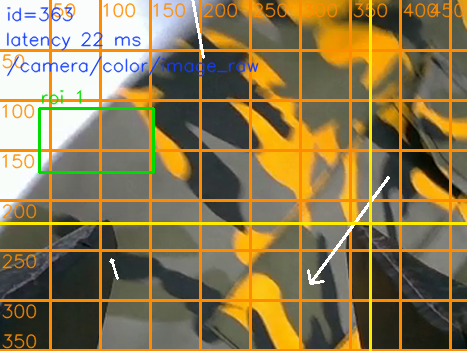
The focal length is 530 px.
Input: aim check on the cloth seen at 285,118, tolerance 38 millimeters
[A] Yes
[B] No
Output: [B] No
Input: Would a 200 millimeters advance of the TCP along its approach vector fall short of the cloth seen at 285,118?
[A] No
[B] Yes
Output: [A] No
